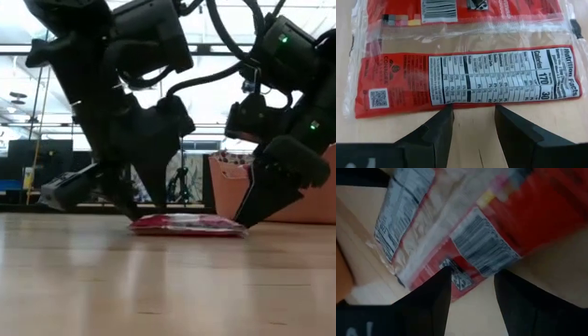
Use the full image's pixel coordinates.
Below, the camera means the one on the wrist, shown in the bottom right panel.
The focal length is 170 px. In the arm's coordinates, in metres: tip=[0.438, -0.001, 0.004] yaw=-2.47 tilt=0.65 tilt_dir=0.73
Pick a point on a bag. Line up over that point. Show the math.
Bag: pixel (501, 218)
Going straight down, the gripper lands at: (477, 272)
Error right in the image: about 0.015 m
Error up in the image: about 0.039 m
Image right, in the arm's axes = (cos(yaw), sin(yaw)) = (cos(-2.47), sin(-2.47)) = (-0.783, -0.622)
Image up, in the arm's axes = (-sin(yaw), cos(yaw)) = (0.622, -0.783)
Move = error right * image right + error up * image up = 0.015 * (-0.783, -0.622) + 0.039 * (0.622, -0.783) = (0.013, -0.040) m
Target = tip + move = (0.438, -0.001) + (0.013, -0.040) = (0.451, -0.041) m
Length of the move = sqrt(0.013^2 + (-0.040)^2) = 0.042 m
Lined up before the move (within 0.02 m)? 0.042 >= 0.02, so no
